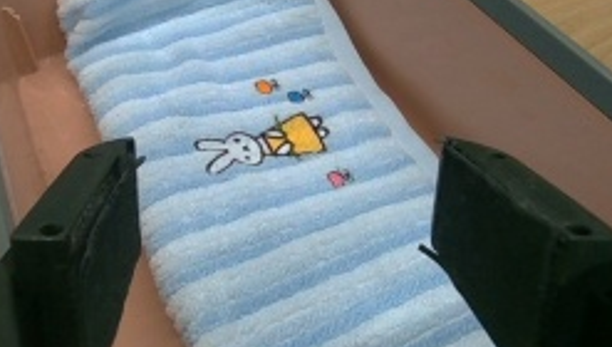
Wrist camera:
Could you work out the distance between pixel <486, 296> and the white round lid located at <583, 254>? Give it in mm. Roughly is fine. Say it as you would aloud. no white round lid in view
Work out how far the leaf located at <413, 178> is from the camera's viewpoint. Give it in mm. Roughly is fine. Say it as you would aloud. not in the image
